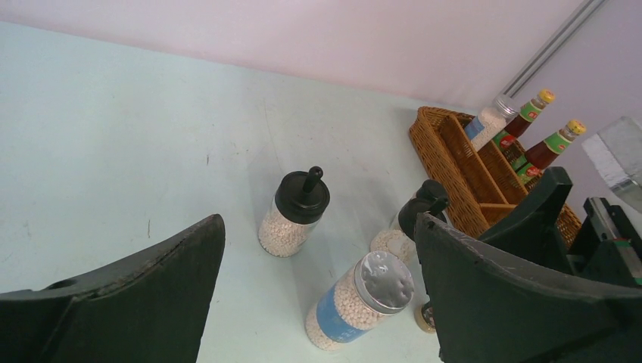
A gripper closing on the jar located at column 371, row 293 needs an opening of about 2.1 inches.
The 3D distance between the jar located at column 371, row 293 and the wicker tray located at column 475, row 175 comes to 19.6 inches.
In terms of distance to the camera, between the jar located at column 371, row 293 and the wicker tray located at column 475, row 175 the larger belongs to the wicker tray.
